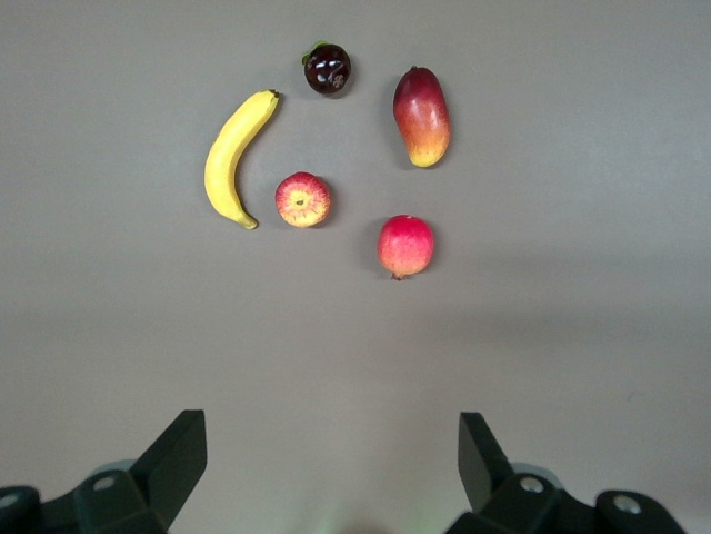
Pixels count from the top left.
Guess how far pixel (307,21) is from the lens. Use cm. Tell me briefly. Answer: Along the camera's viewing axis, pixel (307,21) is 57.8 centimeters out.
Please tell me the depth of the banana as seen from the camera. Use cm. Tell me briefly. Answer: The distance from the camera to the banana is 59.0 centimeters.
